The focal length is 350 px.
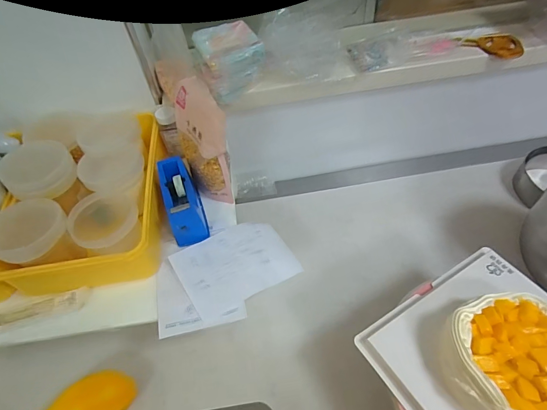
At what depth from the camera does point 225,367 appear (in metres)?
0.609

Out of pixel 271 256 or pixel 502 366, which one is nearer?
pixel 502 366

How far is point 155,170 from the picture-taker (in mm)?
602

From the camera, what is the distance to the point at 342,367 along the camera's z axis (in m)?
0.636

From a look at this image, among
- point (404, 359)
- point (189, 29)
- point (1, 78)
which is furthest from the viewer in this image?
point (1, 78)

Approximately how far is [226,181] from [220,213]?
65mm

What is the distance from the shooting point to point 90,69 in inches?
34.22

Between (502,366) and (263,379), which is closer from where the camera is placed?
(502,366)

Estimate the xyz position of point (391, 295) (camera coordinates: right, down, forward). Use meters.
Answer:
(0.233, 0.179, 0.702)

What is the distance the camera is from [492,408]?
1.259 feet

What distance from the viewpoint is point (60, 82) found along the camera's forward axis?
2.697 feet

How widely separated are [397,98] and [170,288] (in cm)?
76.8

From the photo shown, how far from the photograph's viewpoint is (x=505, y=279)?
1.721ft

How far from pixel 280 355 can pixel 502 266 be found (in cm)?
39.1

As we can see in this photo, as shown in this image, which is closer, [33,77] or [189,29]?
[189,29]

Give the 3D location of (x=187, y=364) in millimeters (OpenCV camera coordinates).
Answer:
(-147, 273, 606)

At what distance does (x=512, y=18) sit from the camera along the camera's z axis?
761 mm

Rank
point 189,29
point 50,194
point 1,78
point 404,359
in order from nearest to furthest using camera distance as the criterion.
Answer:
point 404,359, point 50,194, point 189,29, point 1,78

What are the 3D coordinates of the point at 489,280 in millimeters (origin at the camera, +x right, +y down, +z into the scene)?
(319, 112, 522)

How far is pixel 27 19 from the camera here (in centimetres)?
74.9

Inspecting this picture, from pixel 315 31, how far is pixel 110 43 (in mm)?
542

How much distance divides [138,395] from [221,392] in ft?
0.477

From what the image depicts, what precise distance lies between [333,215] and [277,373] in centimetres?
33.7
